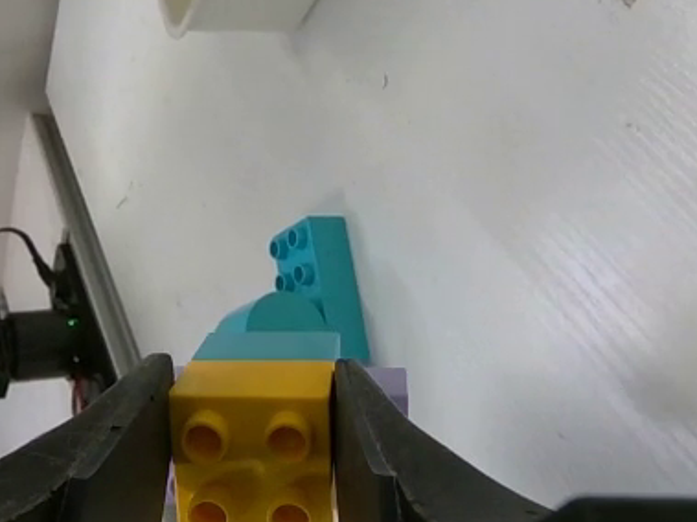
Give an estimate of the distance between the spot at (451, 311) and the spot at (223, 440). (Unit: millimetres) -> 150 millimeters
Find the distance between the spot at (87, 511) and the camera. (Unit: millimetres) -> 78 millimeters
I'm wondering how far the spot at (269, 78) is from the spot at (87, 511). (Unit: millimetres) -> 314 millimeters
